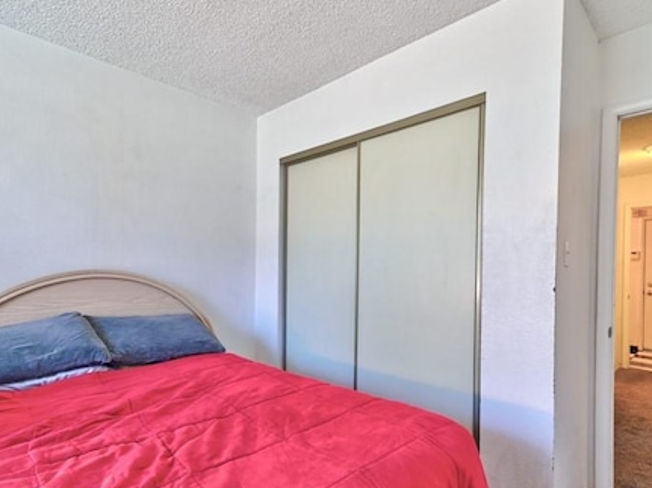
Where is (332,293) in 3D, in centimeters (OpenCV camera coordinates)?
(3, 37, 281)

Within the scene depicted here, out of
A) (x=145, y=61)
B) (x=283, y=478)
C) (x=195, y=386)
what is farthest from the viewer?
(x=145, y=61)

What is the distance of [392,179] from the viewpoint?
2.46 m

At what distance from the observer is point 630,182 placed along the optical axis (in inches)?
210

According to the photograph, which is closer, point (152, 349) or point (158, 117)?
point (152, 349)

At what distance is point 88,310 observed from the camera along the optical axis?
90.3 inches

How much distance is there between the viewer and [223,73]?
106 inches

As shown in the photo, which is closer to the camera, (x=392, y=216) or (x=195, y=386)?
(x=195, y=386)

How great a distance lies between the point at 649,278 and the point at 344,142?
5.67 m

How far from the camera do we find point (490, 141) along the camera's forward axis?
6.54 ft

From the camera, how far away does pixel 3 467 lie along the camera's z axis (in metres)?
0.97

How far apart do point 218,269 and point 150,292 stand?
0.60 metres

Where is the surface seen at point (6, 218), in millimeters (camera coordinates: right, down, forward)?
(-1731, -134, 2074)

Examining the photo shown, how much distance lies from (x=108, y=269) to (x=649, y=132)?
4364 millimetres

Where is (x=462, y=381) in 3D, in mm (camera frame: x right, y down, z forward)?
(701, 723, 2056)

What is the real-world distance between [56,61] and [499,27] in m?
2.42

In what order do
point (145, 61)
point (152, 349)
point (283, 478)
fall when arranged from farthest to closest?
1. point (145, 61)
2. point (152, 349)
3. point (283, 478)

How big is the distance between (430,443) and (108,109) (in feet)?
8.53

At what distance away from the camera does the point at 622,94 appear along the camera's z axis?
229 cm

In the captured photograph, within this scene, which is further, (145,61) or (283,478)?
(145,61)

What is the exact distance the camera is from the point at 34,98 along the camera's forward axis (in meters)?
2.22

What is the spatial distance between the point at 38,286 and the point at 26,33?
4.62ft

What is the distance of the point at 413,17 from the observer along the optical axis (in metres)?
2.15
